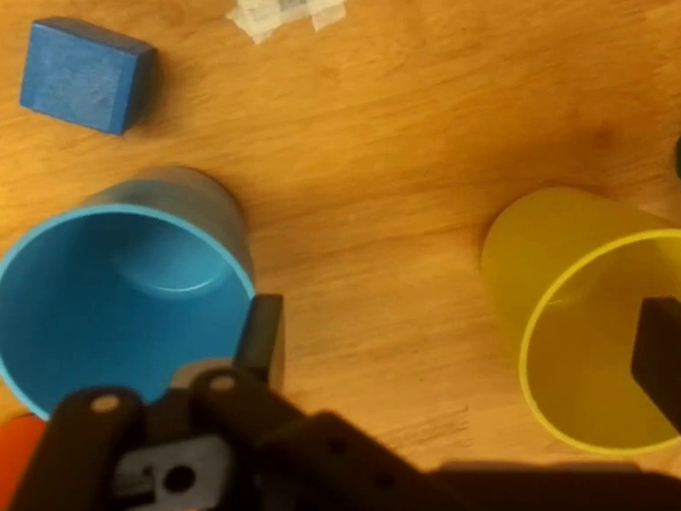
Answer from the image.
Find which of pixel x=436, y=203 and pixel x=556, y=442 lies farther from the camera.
I think pixel x=556, y=442.

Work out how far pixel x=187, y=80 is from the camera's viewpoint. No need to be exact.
Roughly 25 cm.

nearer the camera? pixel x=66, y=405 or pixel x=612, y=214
The closer one is pixel x=66, y=405.

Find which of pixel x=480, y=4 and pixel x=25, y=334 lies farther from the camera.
Pixel x=480, y=4 sits farther back.

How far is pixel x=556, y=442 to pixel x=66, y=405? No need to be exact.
Estimated: 27 cm.

